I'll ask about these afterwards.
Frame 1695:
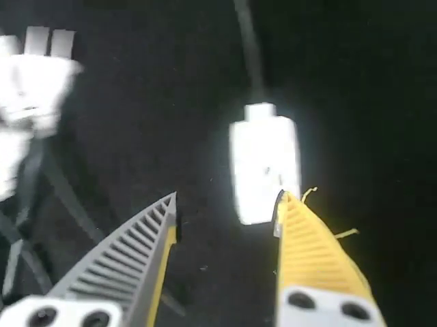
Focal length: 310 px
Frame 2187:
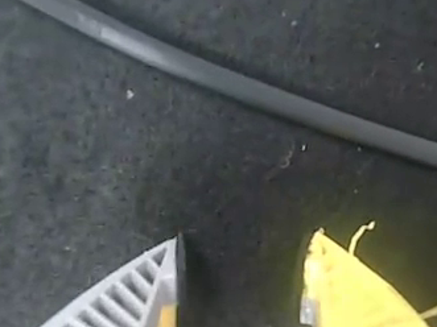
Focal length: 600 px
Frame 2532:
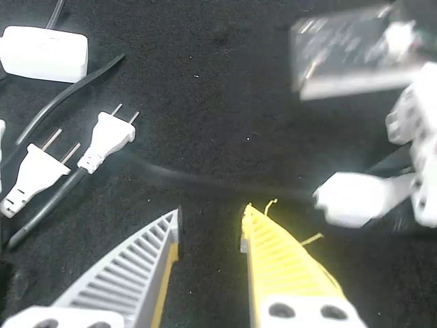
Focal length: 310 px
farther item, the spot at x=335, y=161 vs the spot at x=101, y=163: The spot at x=335, y=161
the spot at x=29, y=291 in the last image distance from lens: 16 cm
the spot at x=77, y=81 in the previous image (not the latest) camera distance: 12 cm
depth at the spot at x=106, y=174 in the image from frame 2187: 12 cm
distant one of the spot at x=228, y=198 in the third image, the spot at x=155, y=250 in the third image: The spot at x=228, y=198 in the third image
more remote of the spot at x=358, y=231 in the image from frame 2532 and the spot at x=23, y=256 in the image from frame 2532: The spot at x=358, y=231 in the image from frame 2532
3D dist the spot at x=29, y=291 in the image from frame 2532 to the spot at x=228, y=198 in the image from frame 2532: 12 cm
